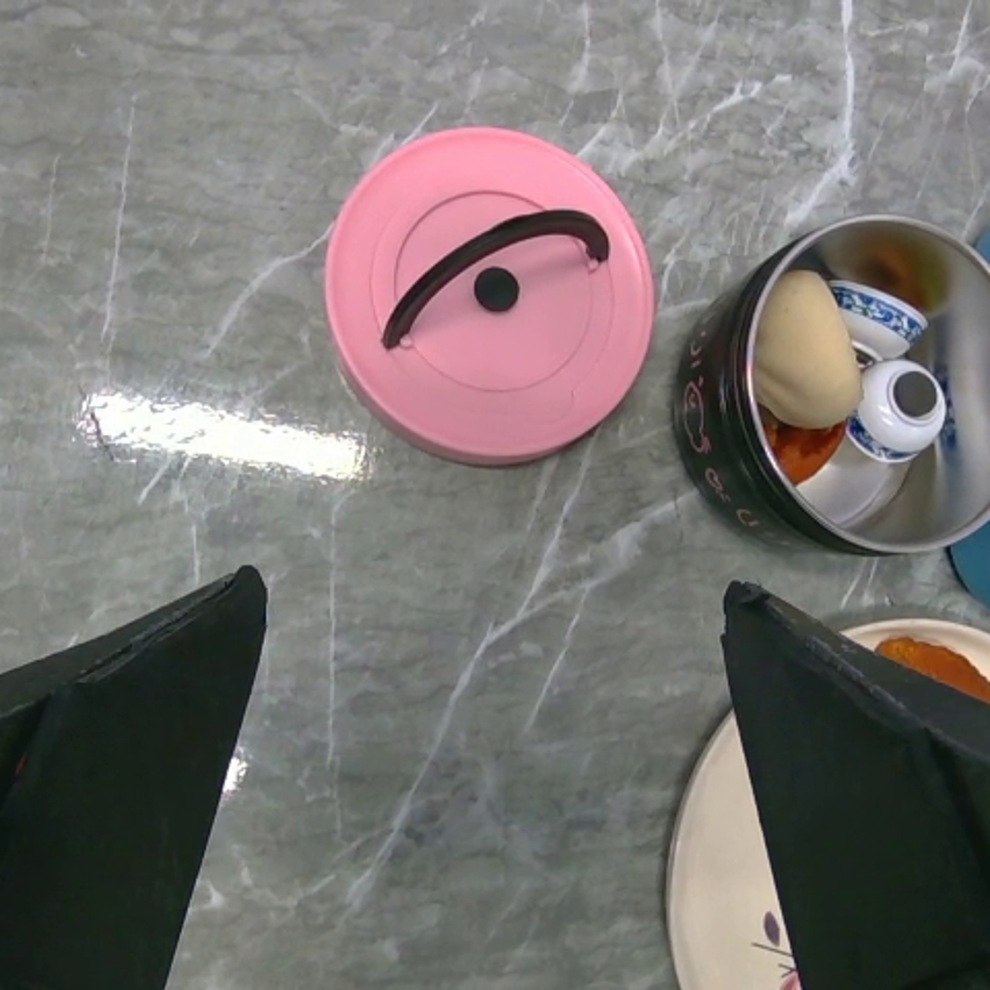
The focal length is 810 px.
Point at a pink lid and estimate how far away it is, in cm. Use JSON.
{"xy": [522, 345], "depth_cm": 29.5}
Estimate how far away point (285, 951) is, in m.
0.280
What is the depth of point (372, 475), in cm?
29.7
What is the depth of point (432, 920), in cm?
29.2
